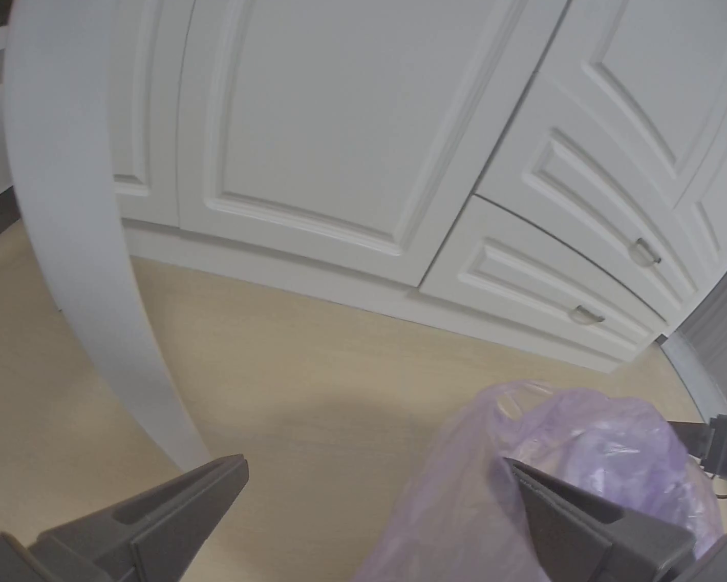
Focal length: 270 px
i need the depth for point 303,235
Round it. It's roughly 0.39 m from the lens.
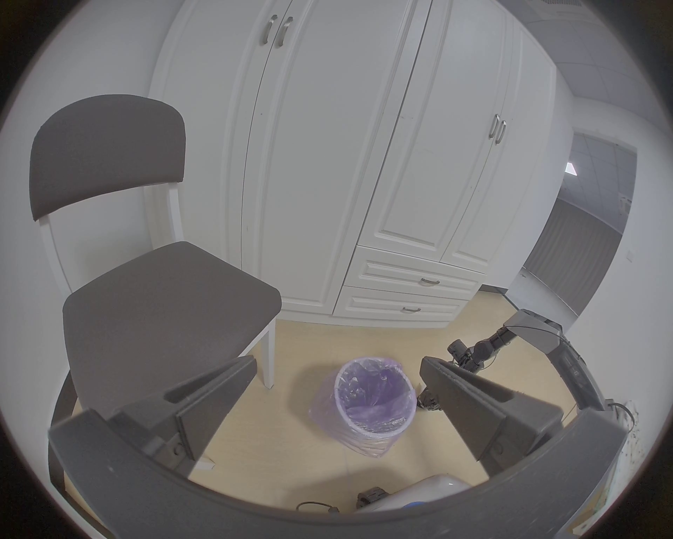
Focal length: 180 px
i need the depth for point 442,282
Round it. It's roughly 0.80 m from the lens.
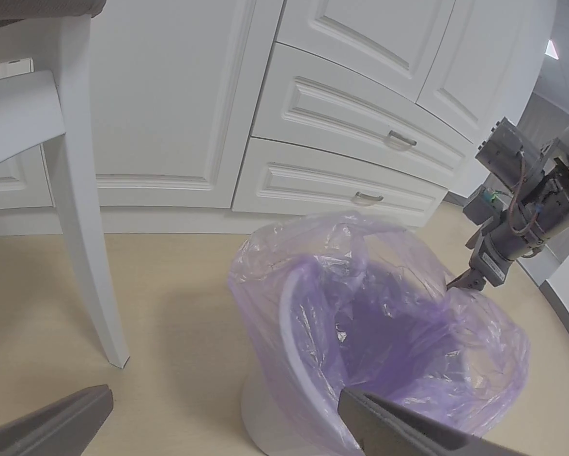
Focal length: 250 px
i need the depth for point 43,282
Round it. It's roughly 0.33 m from the lens.
